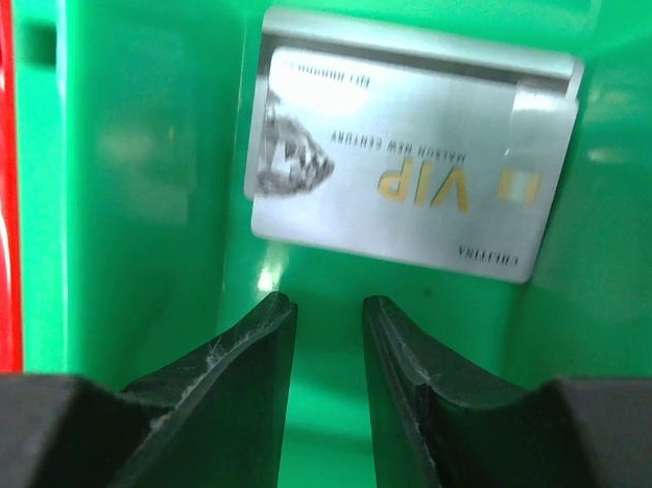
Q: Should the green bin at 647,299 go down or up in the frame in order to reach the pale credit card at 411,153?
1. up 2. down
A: 1
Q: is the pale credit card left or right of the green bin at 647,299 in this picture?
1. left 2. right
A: 1
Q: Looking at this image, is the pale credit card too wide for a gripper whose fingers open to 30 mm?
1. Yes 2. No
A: 1
